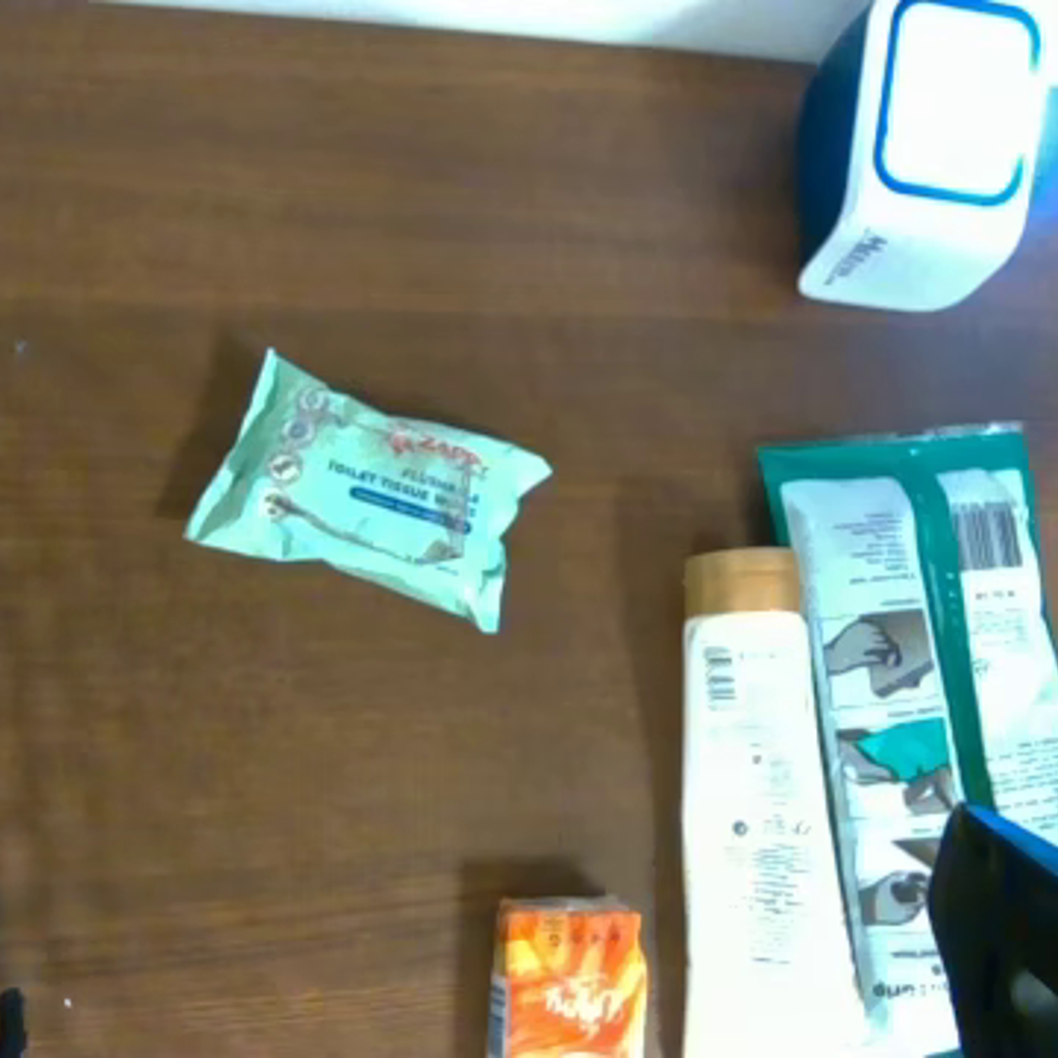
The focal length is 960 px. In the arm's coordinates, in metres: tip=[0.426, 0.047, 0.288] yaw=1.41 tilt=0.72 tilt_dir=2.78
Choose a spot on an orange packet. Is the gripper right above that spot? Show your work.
Orange packet: pixel (571, 959)
Spot straight below the gripper: (335, 791)
Offset right in the image ~ 0.090 m
Offset up in the image ~ -0.061 m
Image right, in the arm's axes = (cos(yaw), sin(yaw)) = (cos(1.41), sin(1.41)) = (0.160, 0.987)
Image up, in the arm's axes = (-sin(yaw), cos(yaw)) = (-0.987, 0.160)
Move = offset right * image right + offset up * image up = 0.090 * (0.160, 0.987) + (-0.061) * (-0.987, 0.160) = (0.075, 0.079) m
Goal = tip + move = (0.426, 0.047) + (0.075, 0.079) = (0.501, 0.126) m
Length of the move = sqrt(0.075**2 + 0.079**2) = 0.109 m
Lined up (within 0.02 m)? 0.109 >= 0.02, so no
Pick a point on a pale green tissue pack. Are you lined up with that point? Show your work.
Pale green tissue pack: pixel (377, 495)
Spot straight below the gripper: (335, 791)
Offset right in the image ~ 0.010 m
Offset up in the image ~ 0.111 m
Image right, in the arm's axes = (cos(yaw), sin(yaw)) = (cos(1.41), sin(1.41)) = (0.160, 0.987)
Image up, in the arm's axes = (-sin(yaw), cos(yaw)) = (-0.987, 0.160)
Move = offset right * image right + offset up * image up = 0.010 * (0.160, 0.987) + 0.111 * (-0.987, 0.160) = (-0.108, 0.028) m
Goal = tip + move = (0.426, 0.047) + (-0.108, 0.028) = (0.318, 0.075) m
Length of the move = sqrt((-0.108)**2 + 0.028**2) = 0.112 m
Lined up (within 0.02 m)? 0.112 >= 0.02, so no
